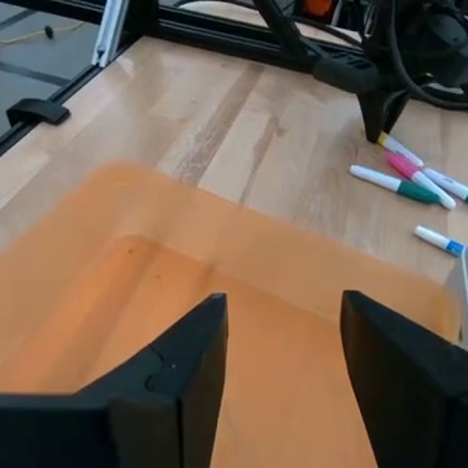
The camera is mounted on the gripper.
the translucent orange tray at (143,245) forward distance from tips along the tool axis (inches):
8.5
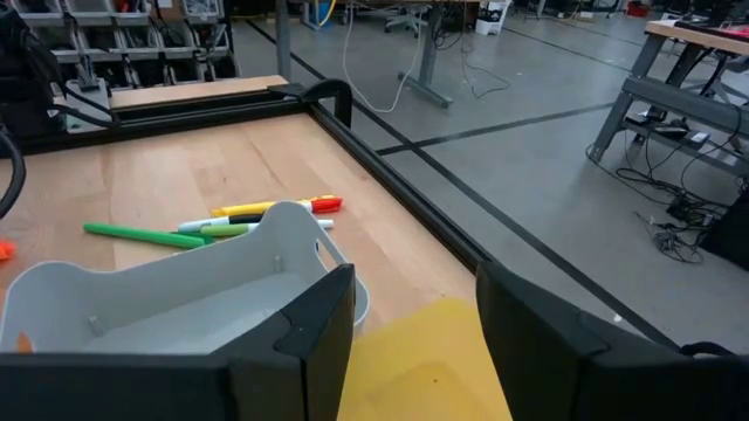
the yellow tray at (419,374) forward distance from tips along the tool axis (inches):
5.2
